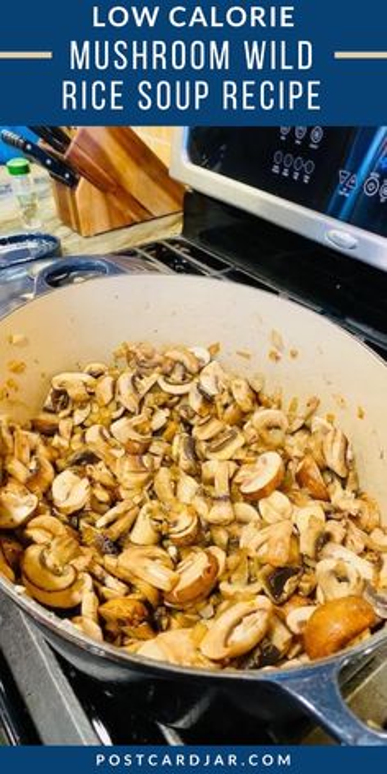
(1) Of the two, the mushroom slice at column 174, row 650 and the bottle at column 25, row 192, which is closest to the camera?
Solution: the mushroom slice
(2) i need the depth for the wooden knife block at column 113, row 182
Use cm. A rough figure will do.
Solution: about 99 cm
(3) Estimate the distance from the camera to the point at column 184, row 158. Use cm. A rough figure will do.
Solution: about 83 cm
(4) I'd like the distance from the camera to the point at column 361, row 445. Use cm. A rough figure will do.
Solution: about 67 cm
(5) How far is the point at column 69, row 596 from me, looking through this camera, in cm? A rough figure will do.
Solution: about 55 cm
